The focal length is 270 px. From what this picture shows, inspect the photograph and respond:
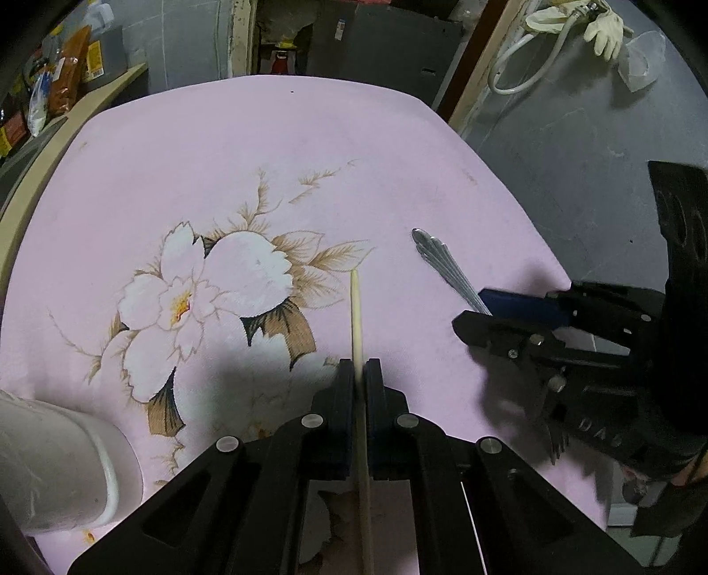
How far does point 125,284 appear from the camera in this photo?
0.11 meters

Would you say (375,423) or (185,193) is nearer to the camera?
(375,423)

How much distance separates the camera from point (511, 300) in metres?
0.14

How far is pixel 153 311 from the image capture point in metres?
0.11

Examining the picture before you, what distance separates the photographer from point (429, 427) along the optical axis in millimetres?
75

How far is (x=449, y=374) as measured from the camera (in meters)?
0.13

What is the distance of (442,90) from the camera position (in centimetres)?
90.1

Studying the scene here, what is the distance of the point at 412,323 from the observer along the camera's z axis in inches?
5.50

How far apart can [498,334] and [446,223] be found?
0.09 metres

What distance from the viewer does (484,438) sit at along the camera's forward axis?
0.222ft

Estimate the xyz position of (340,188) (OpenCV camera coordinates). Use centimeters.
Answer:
(-1.0, -7.3, 17.0)

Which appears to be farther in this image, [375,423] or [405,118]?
[405,118]

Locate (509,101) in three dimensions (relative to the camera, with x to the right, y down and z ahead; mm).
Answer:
(512, -653, 613)

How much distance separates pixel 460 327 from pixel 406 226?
0.239 feet

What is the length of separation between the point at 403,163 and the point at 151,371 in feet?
0.73

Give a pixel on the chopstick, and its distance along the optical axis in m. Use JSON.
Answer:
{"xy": [356, 319], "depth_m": 0.134}

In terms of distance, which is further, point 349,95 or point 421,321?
point 349,95

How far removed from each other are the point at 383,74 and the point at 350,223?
107.8 cm
